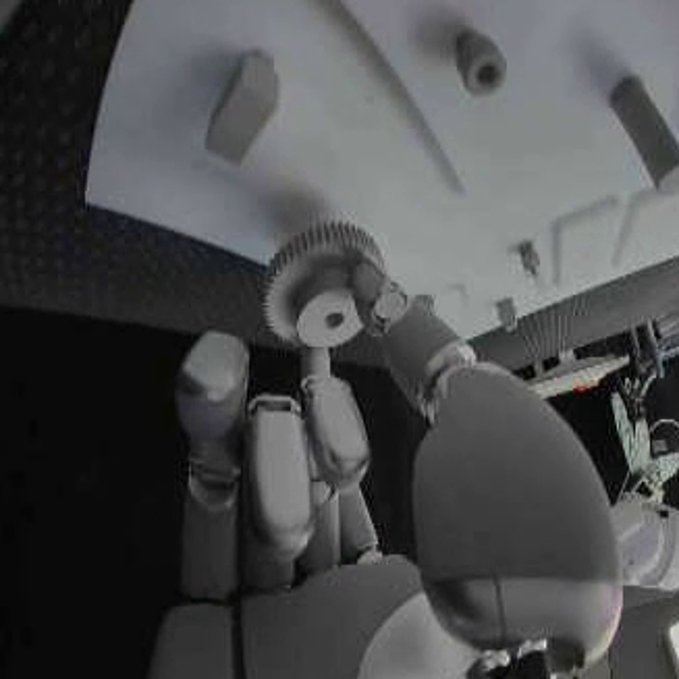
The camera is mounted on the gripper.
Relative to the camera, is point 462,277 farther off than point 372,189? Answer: yep
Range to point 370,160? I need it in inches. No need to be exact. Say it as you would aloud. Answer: five inches
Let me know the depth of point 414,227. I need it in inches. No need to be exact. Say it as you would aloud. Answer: six inches
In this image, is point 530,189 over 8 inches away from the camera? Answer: nope
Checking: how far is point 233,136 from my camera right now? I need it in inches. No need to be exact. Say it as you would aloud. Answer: three inches
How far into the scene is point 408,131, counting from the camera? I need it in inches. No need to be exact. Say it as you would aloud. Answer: four inches
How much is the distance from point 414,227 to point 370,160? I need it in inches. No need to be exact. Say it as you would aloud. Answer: two inches
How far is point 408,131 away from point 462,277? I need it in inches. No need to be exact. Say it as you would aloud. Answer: five inches
